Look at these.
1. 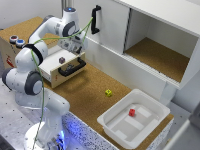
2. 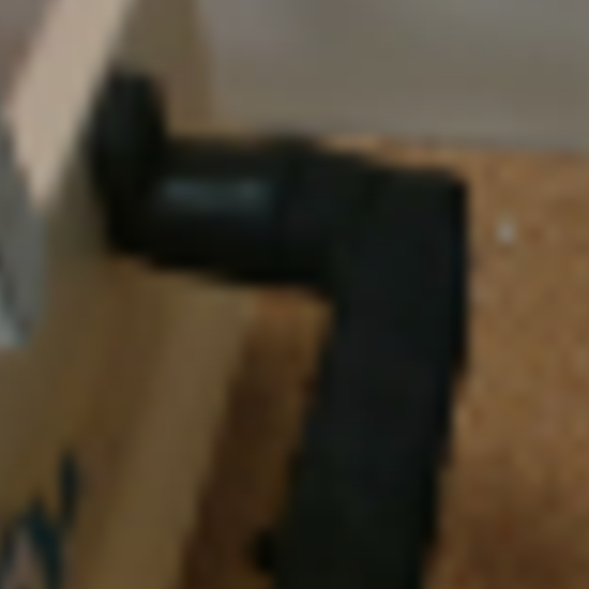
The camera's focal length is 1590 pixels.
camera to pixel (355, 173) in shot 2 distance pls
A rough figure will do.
32 cm

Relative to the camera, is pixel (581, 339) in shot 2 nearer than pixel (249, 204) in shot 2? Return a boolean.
false

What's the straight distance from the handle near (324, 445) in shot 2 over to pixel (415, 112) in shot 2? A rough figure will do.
25 cm

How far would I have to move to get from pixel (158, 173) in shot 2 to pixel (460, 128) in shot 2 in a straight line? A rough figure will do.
21 cm

